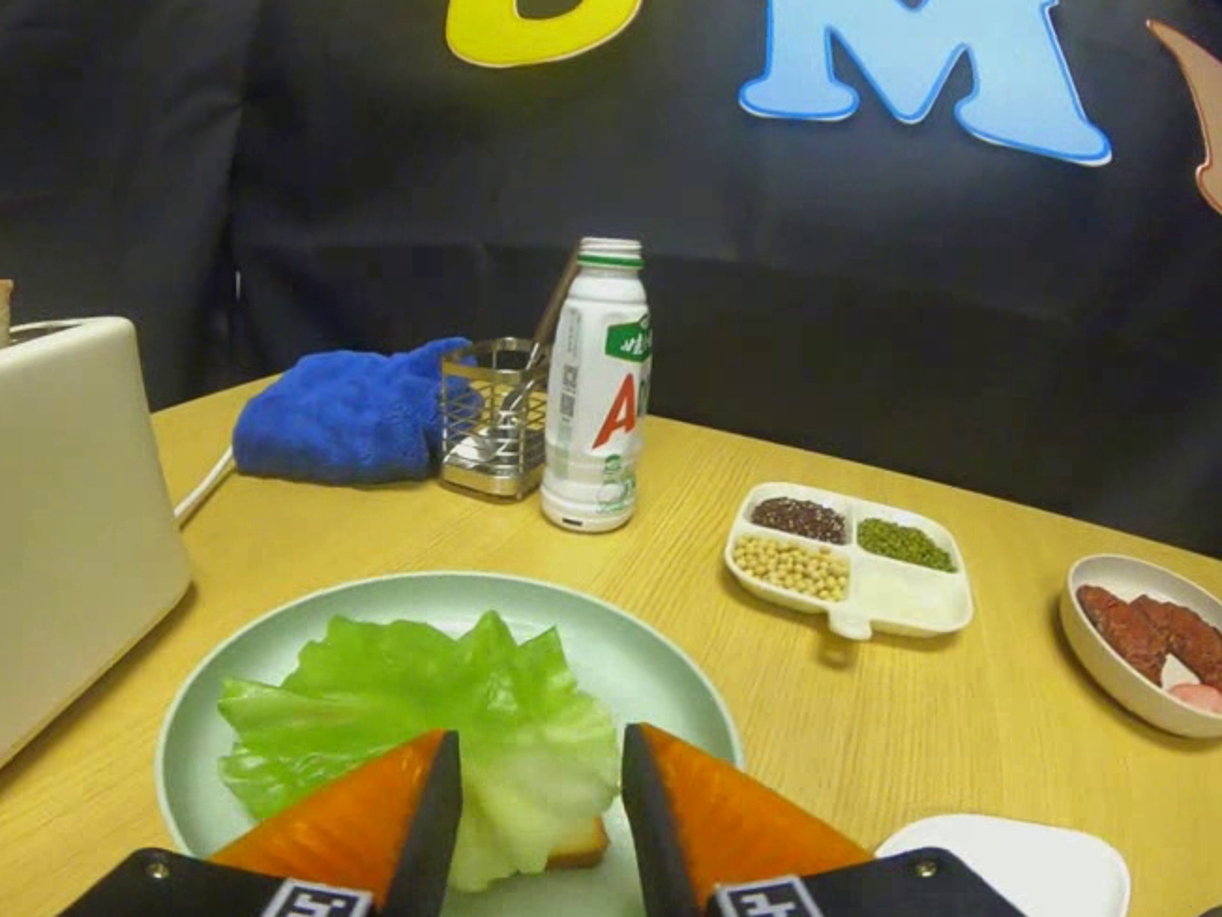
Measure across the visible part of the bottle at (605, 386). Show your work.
Real span ≈ 6.1 cm
Edges: (547, 383), (648, 389)
Span in the image = √((648 − 547)² + (389 − 383)²) = 101 px
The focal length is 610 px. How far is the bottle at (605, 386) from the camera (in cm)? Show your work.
Depth = focal length × real span ÷ span in the image = 610 × 6.1 ÷ 101 = 36.8 cm
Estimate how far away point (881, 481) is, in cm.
50.2
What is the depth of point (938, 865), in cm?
6.2
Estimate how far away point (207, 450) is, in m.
0.484
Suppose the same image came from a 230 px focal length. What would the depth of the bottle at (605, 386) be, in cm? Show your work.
Depth = focal length × real span ÷ span in the image = 230 × 6.1 ÷ 101 = 13.9 cm
